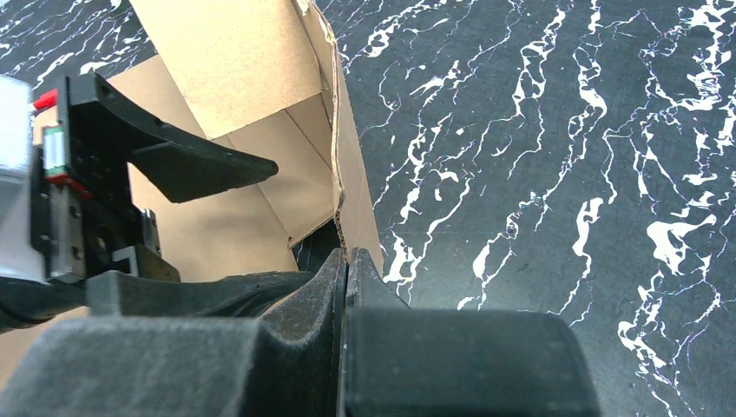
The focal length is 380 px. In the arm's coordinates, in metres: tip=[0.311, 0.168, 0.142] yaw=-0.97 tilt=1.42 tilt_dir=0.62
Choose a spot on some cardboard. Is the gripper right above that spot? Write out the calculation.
Cardboard: pixel (241, 82)
Spot straight below the gripper: (383, 333)
Error right in the image: about -0.037 m
Error up in the image: about 0.061 m
Image right, in the arm's axes = (cos(yaw), sin(yaw)) = (cos(-0.97), sin(-0.97)) = (0.565, -0.825)
Image up, in the arm's axes = (-sin(yaw), cos(yaw)) = (0.825, 0.565)
Move = error right * image right + error up * image up = -0.037 * (0.565, -0.825) + 0.061 * (0.825, 0.565) = (0.029, 0.065) m
Target = tip + move = (0.311, 0.168) + (0.029, 0.065) = (0.340, 0.233) m
Length of the move = sqrt(0.029^2 + 0.065^2) = 0.071 m
Lined up (within 0.02 m)? 0.071 >= 0.02, so no
